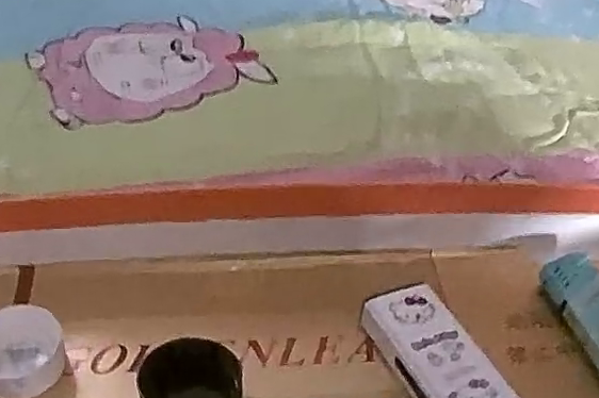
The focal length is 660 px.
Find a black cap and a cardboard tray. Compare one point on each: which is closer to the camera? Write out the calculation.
Black cap: at (191, 388), depth ≈ 18.4 cm
Cardboard tray: at (170, 216), depth ≈ 20.9 cm
Comparison: 18.4 < 20.9
Closer: black cap
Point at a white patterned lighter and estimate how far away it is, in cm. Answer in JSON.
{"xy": [463, 392], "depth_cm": 18.4}
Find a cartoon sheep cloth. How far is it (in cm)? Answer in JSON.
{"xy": [255, 62], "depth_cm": 32.0}
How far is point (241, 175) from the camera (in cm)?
26.2
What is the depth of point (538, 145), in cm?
30.1
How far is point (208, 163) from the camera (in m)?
0.266
